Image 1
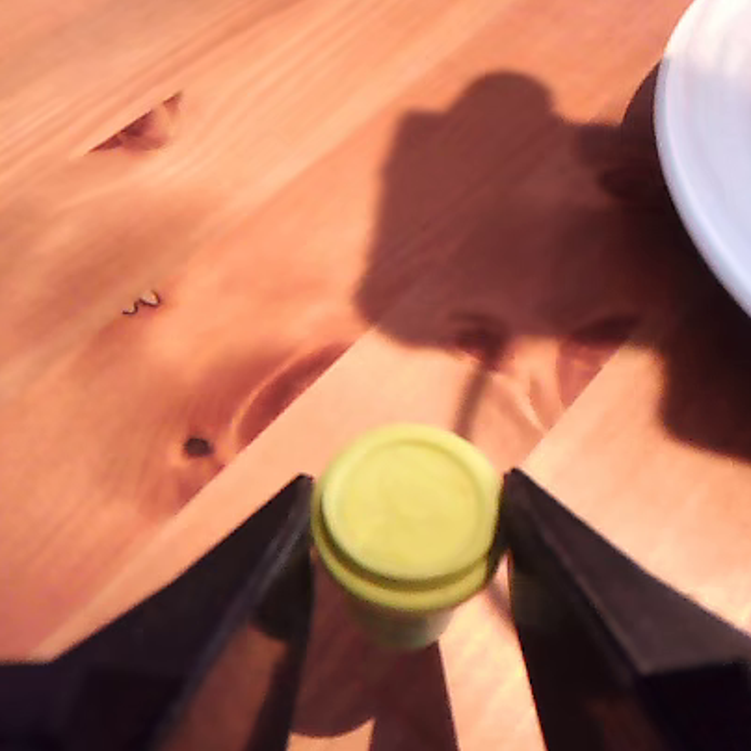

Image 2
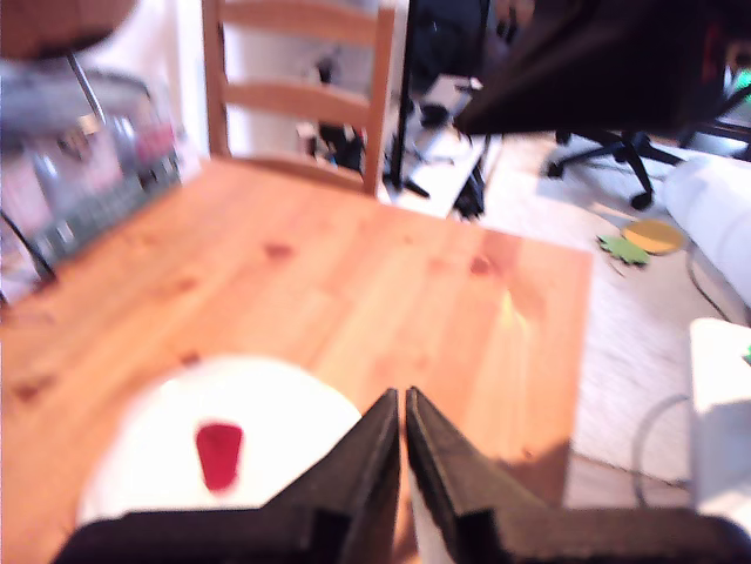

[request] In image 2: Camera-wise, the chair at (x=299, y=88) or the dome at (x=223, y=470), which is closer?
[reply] the dome
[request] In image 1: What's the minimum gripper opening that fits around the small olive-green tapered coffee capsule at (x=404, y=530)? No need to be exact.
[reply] around 1 inch
